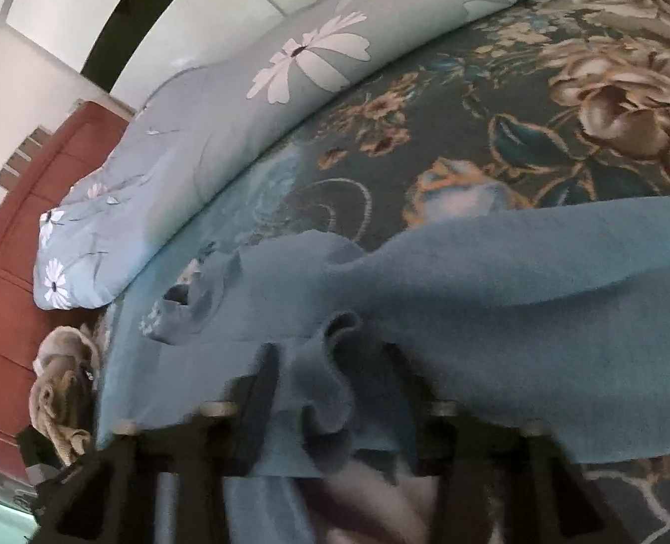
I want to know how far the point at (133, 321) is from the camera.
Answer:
It's 463 millimeters away.
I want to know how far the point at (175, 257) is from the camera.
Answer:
It's 426 millimeters away.
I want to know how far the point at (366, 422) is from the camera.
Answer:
It's 107 millimeters away.
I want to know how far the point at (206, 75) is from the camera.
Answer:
It's 986 millimeters away.
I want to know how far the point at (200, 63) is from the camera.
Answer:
It's 1207 millimeters away.
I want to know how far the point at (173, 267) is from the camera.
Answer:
It's 412 millimeters away.
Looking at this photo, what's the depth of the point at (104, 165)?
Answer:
Depth: 826 millimeters.
